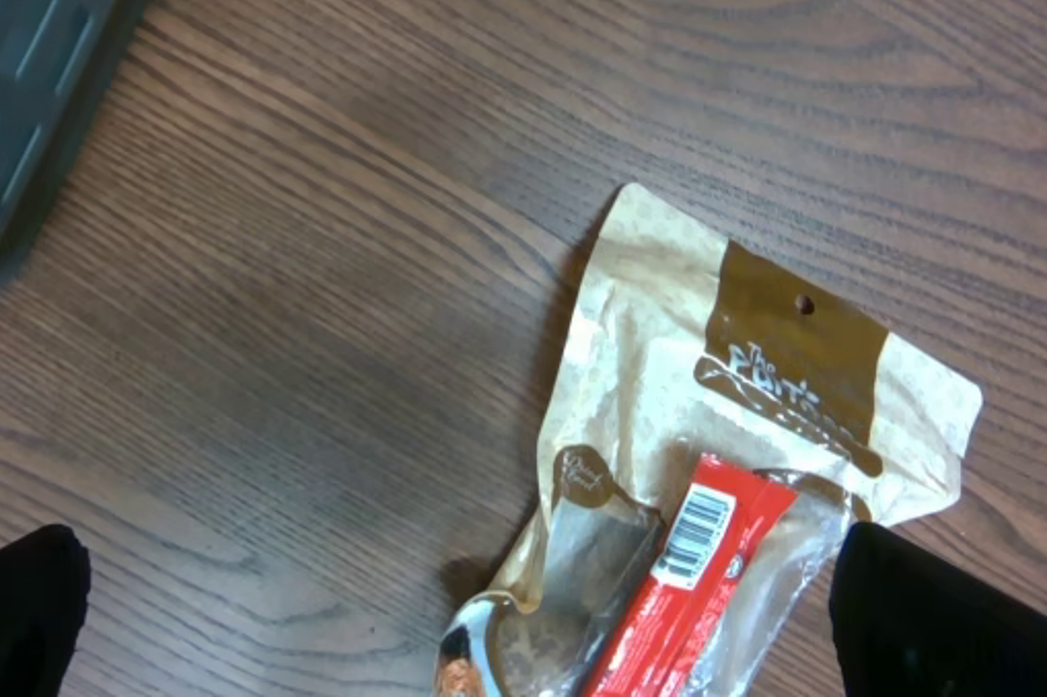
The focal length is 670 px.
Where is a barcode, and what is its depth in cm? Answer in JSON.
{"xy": [698, 531], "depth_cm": 20.4}
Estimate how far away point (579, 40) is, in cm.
23.8
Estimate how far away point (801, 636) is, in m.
0.26
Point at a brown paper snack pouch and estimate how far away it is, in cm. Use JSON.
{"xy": [725, 364], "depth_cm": 21.2}
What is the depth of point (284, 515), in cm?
25.6
